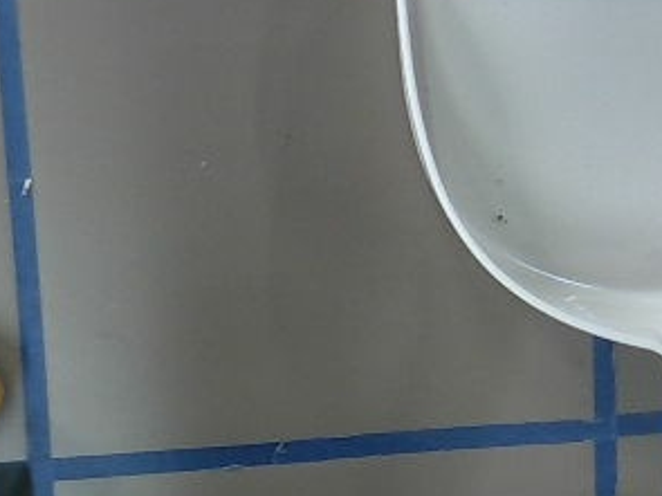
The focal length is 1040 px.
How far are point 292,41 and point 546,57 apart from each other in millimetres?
107

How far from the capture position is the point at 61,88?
0.408 m

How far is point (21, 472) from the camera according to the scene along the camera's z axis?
0.138 metres

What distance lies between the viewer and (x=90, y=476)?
42.3 cm

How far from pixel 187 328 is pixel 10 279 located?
0.243 ft

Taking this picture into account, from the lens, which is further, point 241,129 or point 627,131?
point 627,131

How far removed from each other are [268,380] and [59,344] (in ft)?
0.286

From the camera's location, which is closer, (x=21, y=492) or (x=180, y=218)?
(x=21, y=492)

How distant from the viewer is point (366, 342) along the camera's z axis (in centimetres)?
43.9

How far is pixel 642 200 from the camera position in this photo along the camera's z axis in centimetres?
45.6

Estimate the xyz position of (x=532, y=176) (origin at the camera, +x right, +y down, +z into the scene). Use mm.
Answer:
(86, -31, 449)

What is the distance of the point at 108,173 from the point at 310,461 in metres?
0.146

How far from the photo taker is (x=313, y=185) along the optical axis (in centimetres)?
42.8

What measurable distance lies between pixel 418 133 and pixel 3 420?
0.202 meters

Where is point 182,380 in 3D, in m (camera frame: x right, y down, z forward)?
(-0.061, 0.055, 0.426)

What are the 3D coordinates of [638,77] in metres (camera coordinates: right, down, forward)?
(0.129, -0.072, 0.448)

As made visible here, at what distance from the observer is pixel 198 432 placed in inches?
16.87

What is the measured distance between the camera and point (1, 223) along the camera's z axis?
0.409m

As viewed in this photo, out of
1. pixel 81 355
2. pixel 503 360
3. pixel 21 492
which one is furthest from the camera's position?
pixel 503 360

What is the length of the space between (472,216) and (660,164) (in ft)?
0.288

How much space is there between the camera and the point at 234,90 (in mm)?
419

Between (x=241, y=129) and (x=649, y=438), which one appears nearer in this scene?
(x=241, y=129)

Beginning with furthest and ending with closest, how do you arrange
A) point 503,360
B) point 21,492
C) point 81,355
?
1. point 503,360
2. point 81,355
3. point 21,492
